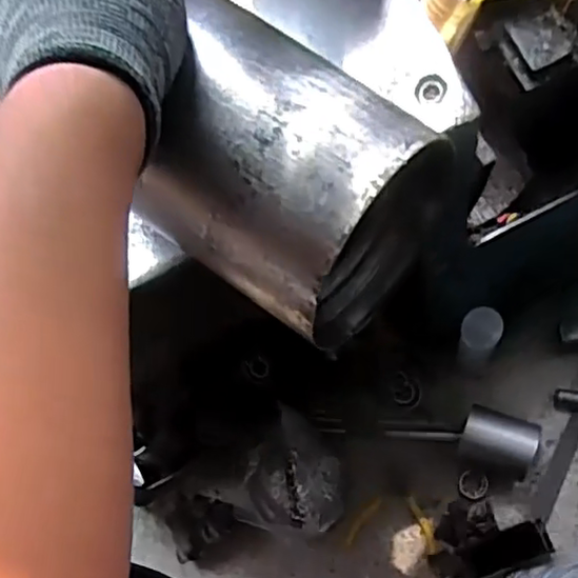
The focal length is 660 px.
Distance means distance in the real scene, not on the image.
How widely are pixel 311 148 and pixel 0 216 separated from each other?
0.133 meters

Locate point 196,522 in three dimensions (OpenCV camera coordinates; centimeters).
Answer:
(-11.2, 28.1, 76.5)

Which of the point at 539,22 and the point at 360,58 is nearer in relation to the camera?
the point at 360,58

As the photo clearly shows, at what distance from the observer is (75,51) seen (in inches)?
11.05

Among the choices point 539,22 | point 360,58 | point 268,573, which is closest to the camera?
point 360,58

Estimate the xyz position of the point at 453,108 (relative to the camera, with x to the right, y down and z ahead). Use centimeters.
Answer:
(10.5, -10.5, 44.8)

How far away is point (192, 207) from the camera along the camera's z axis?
13.45 inches

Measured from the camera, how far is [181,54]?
1.082ft

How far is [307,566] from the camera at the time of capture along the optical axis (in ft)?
2.486

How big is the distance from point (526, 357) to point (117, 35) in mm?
650

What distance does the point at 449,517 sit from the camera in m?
0.741

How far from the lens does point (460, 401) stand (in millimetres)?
788

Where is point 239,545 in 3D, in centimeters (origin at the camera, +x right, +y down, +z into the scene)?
(-6.3, 32.0, 78.4)

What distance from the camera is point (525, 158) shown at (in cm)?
59.5

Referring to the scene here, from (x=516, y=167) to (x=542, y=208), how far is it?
4.4 cm

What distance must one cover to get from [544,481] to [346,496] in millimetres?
242

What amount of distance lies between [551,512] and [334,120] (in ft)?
1.994

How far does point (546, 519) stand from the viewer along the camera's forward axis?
0.726 metres

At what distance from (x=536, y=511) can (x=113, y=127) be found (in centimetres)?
66.4

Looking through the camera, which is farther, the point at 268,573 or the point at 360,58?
the point at 268,573

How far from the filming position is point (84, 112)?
0.264 meters

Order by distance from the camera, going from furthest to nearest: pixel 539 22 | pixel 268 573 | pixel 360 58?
pixel 268 573
pixel 539 22
pixel 360 58
